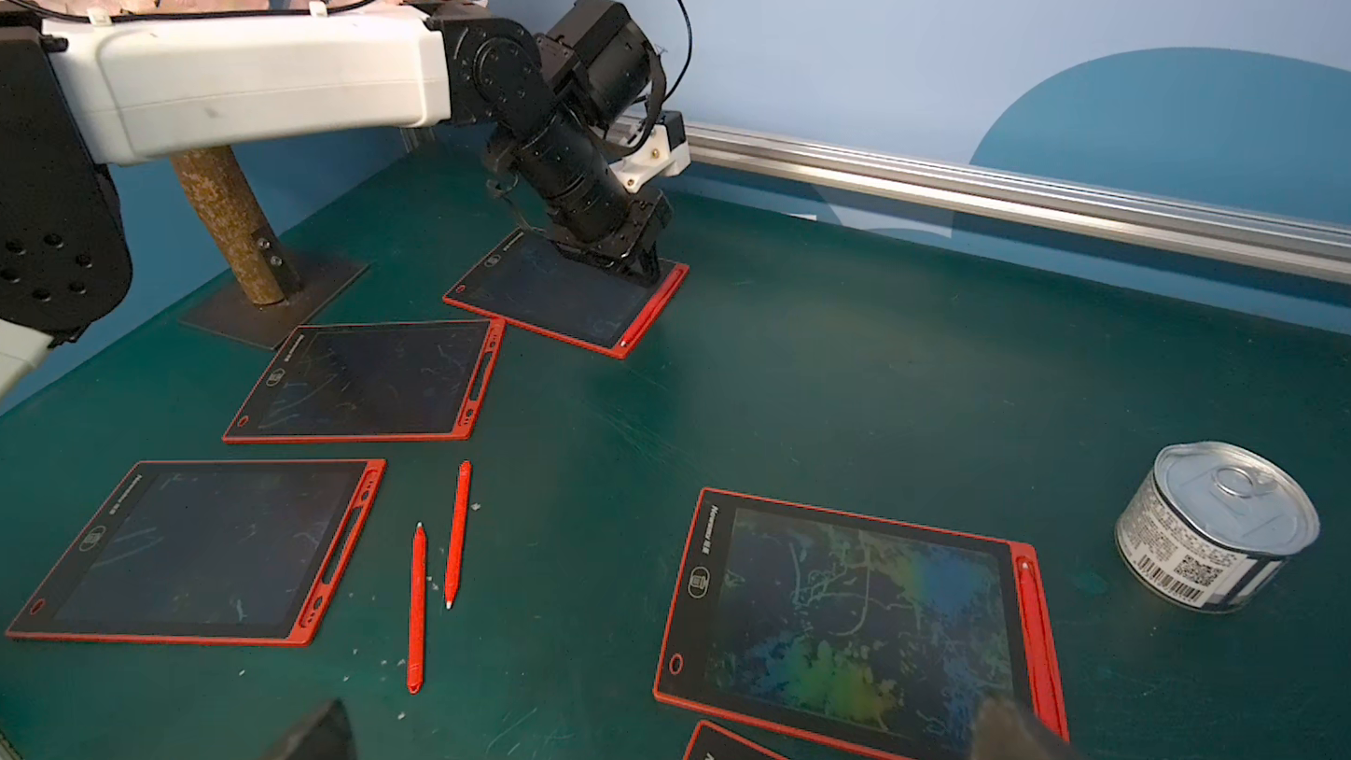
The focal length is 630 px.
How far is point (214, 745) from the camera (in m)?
0.377
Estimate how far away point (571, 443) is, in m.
0.520
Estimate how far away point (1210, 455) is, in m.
0.392
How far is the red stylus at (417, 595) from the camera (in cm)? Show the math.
Physical size ≈ 11.5 cm
Edges: (414, 693), (420, 523)
Size in pixels = sqrt((420 - 414)^2 + (693 - 523)^2) = 170 px
Distance from the camera = focal length * physical size / size in pixels = 630 * 11.5 / 170 = 42.6 cm
